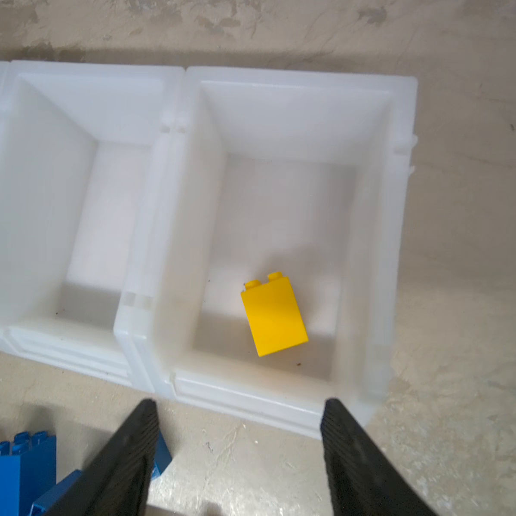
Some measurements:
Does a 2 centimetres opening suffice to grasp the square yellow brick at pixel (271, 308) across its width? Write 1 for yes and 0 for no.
0
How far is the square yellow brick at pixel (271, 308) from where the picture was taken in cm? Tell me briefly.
Roughly 18 centimetres from the viewpoint.
